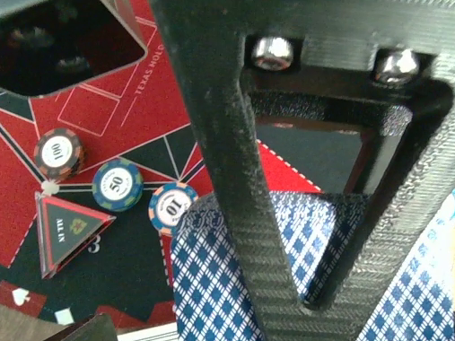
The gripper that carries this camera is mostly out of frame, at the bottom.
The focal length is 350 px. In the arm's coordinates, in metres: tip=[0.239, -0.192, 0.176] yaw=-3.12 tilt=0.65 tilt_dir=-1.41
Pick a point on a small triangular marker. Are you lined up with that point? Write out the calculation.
Small triangular marker: pixel (68, 225)
Going straight down, the gripper lands at: (275, 334)
Error right in the picture ≈ -0.181 m
Error up in the picture ≈ 0.058 m
Picture right, in the arm's axes = (cos(yaw), sin(yaw)) = (cos(-3.12), sin(-3.12)) = (-1.000, -0.022)
Picture up, in the arm's axes = (-sin(yaw), cos(yaw)) = (0.022, -1.000)
Move = error right * picture right + error up * picture up = -0.181 * (-1.000, -0.022) + 0.058 * (0.022, -1.000) = (0.182, -0.054) m
Goal = tip + move = (0.239, -0.192) + (0.182, -0.054) = (0.421, -0.246) m
Length of the move = sqrt(0.182^2 + (-0.054)^2) = 0.190 m
Lined up (within 0.02 m)? 0.190 >= 0.02, so no
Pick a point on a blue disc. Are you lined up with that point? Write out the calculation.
Blue disc: pixel (118, 181)
Going straight down, the gripper lands at: (275, 334)
Error right in the picture ≈ -0.138 m
Error up in the picture ≈ 0.091 m
Picture right, in the arm's axes = (cos(yaw), sin(yaw)) = (cos(-3.12), sin(-3.12)) = (-1.000, -0.022)
Picture up, in the arm's axes = (-sin(yaw), cos(yaw)) = (0.022, -1.000)
Move = error right * picture right + error up * picture up = -0.138 * (-1.000, -0.022) + 0.091 * (0.022, -1.000) = (0.140, -0.088) m
Goal = tip + move = (0.239, -0.192) + (0.140, -0.088) = (0.379, -0.280) m
Length of the move = sqrt(0.140^2 + (-0.088)^2) = 0.165 m
Lined up (within 0.02 m)? 0.165 >= 0.02, so no
